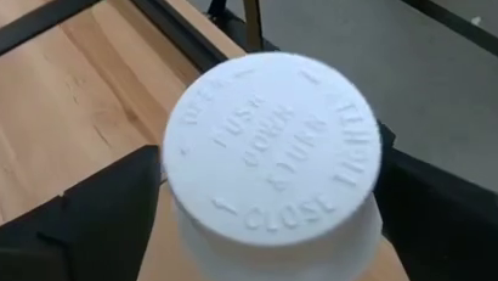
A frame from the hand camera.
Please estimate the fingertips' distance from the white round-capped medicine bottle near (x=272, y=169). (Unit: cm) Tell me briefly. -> Approximately 2.1 cm.
